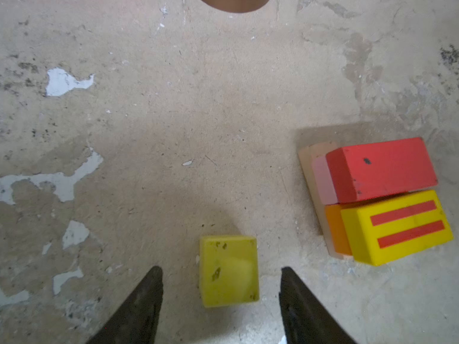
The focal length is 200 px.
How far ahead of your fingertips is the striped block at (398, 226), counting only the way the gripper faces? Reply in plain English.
Measured along the approach axis, the fingertips are short of the striped block at (398, 226) by 2.1cm.
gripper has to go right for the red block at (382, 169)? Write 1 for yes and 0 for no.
1
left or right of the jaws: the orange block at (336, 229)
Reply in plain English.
From the hand's current position, the orange block at (336, 229) is to the right.
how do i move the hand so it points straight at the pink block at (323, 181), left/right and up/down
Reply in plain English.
Getting the TCP in line with the pink block at (323, 181) takes 6.9cm right and 2.0cm up.
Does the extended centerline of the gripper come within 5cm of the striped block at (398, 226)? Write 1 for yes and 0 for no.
0
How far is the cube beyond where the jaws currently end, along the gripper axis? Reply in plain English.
To be level with the cube, the gripper must still advance 0.9cm.
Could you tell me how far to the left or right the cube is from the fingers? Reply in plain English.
Taken left-right from the claw, the cube is located 0.5cm right.
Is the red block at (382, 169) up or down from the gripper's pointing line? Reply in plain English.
In the gripper's frame, pointing straight at the red block at (382, 169) requires the gripper to move up.
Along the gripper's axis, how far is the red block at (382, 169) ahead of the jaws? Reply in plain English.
In the gripper's forward direction, the gap from the tips to the red block at (382, 169) measures 4.0cm.
